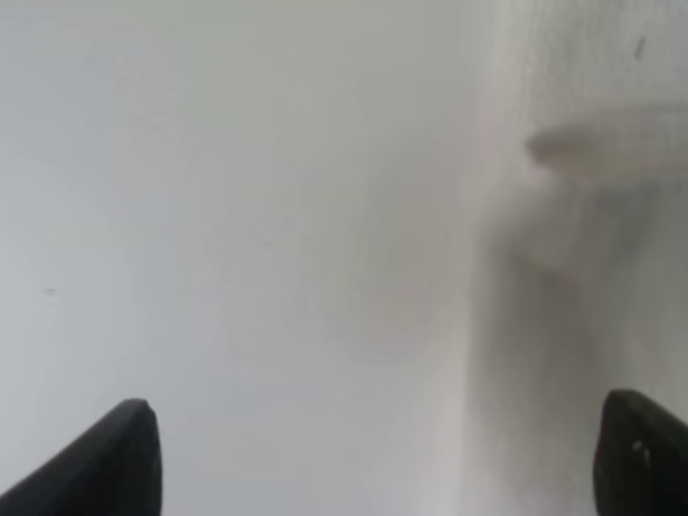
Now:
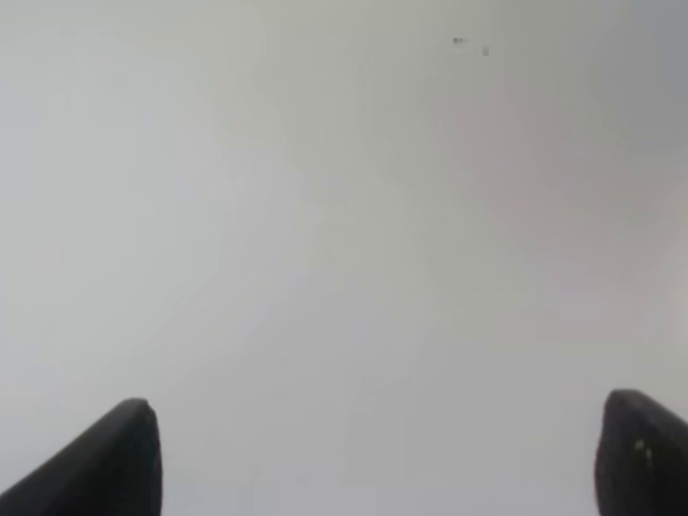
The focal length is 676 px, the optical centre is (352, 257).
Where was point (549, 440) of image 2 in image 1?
out of view
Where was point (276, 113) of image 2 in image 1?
out of view
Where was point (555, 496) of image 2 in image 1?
out of view
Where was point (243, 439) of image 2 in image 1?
out of view
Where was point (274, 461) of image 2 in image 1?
out of view
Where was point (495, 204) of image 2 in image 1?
hidden
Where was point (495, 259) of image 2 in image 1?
hidden
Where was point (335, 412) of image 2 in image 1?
out of view
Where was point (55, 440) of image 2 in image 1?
out of view
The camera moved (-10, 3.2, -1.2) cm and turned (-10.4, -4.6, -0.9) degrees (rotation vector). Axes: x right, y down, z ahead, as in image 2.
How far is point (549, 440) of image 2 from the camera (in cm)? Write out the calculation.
In image 1: out of view, so can't triangulate
Estimated depth ~ 24.0 cm
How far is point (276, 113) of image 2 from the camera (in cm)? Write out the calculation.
In image 1: out of view, so can't triangulate
Estimated depth ~ 21.4 cm
